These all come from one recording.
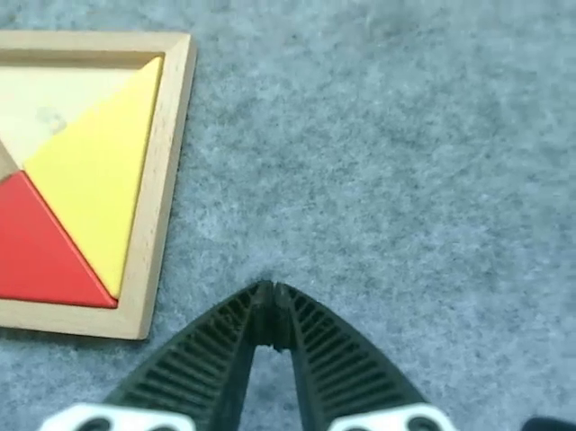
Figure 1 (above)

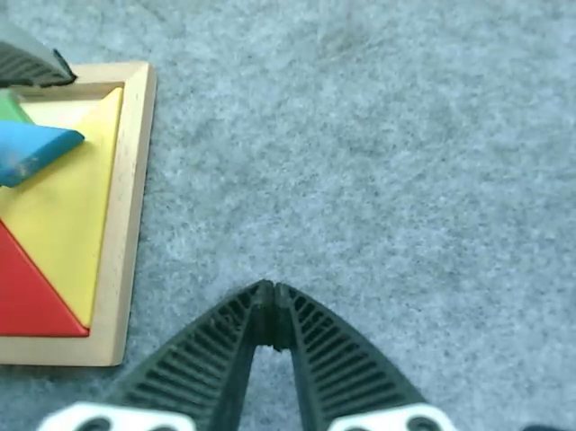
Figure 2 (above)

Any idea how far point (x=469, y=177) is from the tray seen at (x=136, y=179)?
124 mm
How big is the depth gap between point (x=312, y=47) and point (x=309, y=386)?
Looks like 84 mm.
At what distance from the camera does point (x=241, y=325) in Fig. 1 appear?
Estimated at 103 mm.
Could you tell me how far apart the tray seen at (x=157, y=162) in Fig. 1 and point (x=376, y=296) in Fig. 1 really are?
~93 mm
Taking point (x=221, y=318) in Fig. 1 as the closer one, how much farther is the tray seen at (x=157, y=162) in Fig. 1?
Something like 45 mm.
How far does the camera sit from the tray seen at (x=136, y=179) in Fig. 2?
Roughly 155 mm.
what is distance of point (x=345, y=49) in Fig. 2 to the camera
168 mm or so.
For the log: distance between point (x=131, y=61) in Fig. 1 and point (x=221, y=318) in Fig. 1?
~119 mm
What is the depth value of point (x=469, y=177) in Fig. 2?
Roughly 149 mm from the viewpoint.
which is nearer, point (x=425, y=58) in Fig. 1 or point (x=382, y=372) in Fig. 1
Point (x=382, y=372) in Fig. 1 is nearer the lens.
